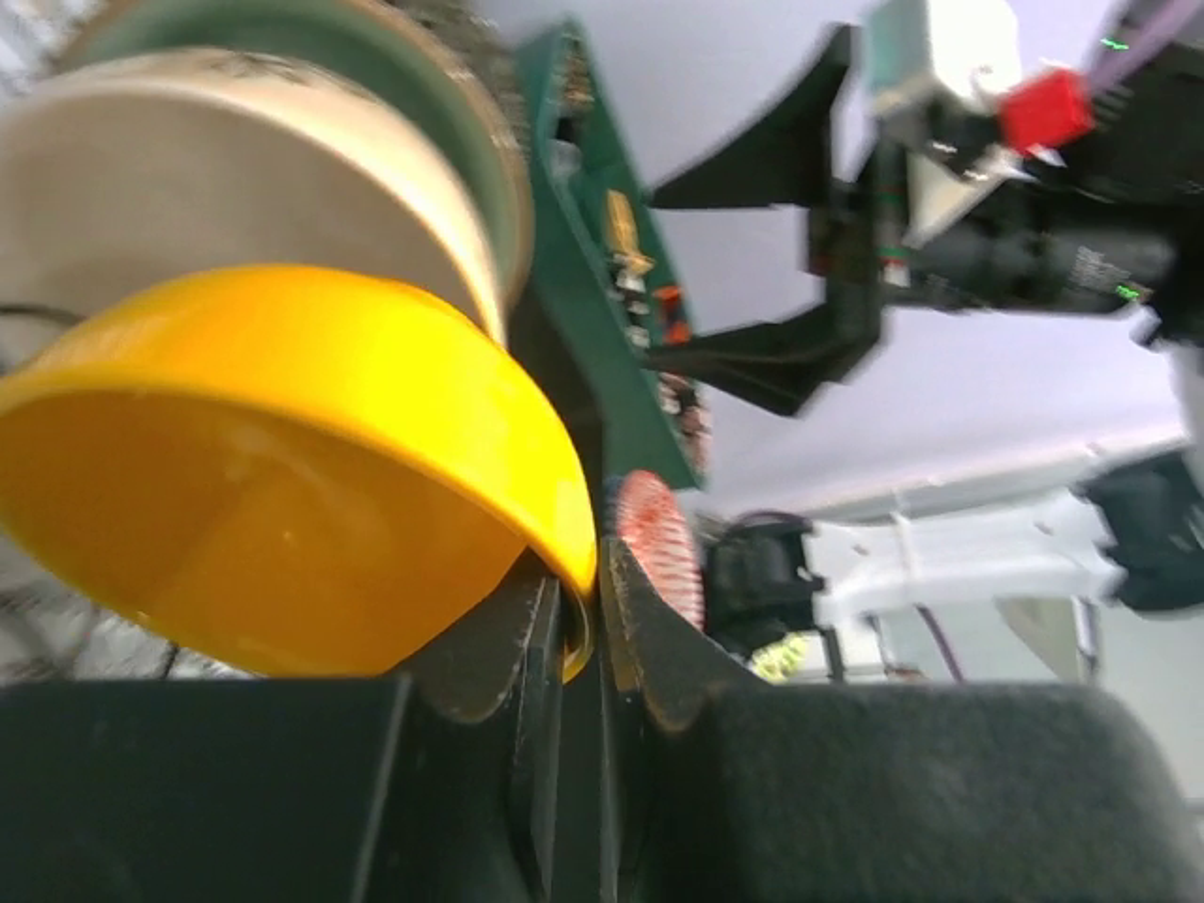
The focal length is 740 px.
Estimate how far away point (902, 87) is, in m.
0.222
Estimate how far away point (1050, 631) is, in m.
0.884
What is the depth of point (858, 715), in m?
0.033
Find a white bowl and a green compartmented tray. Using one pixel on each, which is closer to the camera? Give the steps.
White bowl: pixel (153, 168), depth: about 13.7 cm
Green compartmented tray: pixel (570, 277), depth: about 42.7 cm
Depths: 13.7 < 42.7
Closer to the camera: white bowl
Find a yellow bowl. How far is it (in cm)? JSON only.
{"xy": [286, 465], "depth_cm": 16.5}
